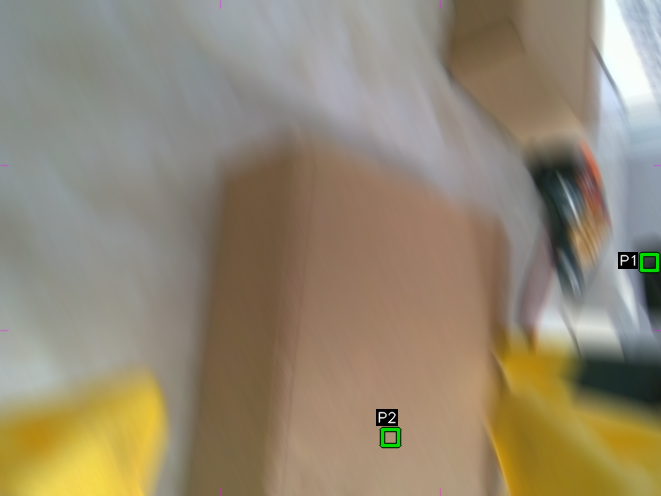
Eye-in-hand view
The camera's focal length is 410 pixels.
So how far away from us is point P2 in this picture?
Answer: 15.7 centimeters, roughly.
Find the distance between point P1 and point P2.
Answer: ~19.5 centimeters
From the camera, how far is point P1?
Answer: Close to 23.6 centimeters.
